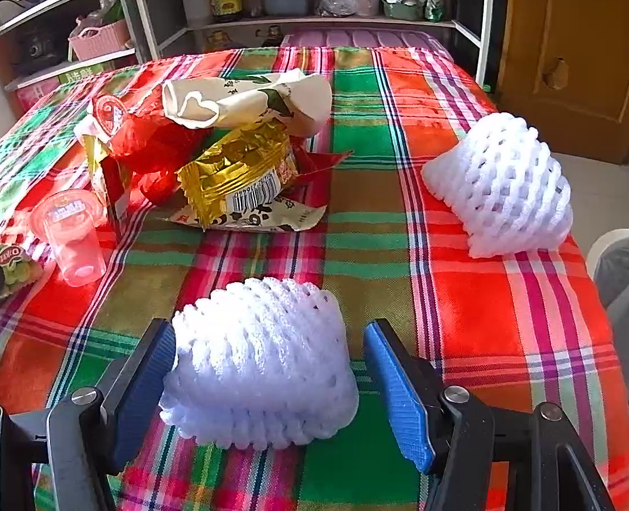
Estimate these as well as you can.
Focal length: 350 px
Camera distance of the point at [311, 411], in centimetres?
10.3cm
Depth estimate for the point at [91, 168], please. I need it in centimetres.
17.7cm
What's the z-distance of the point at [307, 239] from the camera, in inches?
7.0in
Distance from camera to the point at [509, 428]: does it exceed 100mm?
no
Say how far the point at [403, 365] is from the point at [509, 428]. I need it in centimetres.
3.6cm
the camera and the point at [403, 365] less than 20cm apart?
yes
